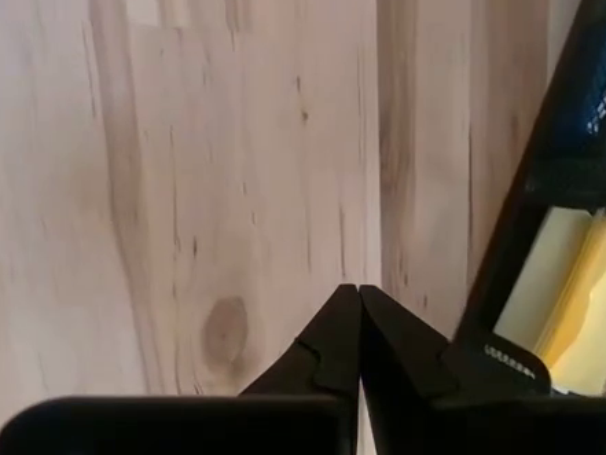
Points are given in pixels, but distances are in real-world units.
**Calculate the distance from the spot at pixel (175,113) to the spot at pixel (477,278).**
14.5 centimeters

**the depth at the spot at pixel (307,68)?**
16.0 centimeters

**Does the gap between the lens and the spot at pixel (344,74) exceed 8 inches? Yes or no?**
no

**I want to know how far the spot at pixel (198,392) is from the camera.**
16.4 centimeters

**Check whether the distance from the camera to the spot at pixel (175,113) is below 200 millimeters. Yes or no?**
yes

